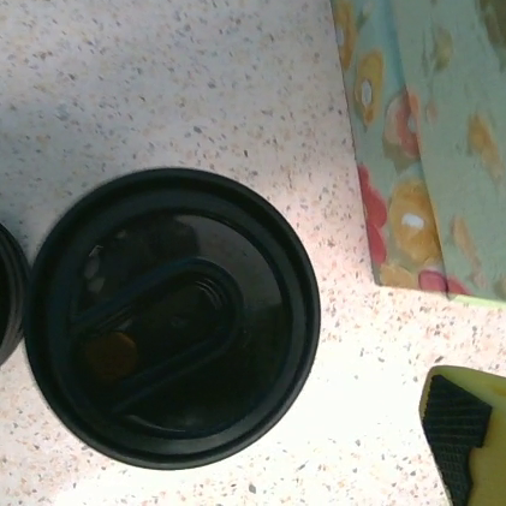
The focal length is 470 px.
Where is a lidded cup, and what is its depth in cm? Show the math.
Pixel: (172, 314)
Endpoints: (156, 468), (189, 169)
Apparent span = sqrt((189 - 156)^2 + (468 - 169)^2) = 301 px
Real span ≈ 8.5 cm
Distance from the camera = focal length * real span / apparent span = 470 * 8.5 / 301 = 13.3 cm
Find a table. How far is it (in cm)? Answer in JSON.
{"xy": [107, 37], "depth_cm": 25.4}
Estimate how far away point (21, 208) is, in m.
0.24
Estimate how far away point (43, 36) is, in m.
0.25
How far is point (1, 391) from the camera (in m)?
0.23
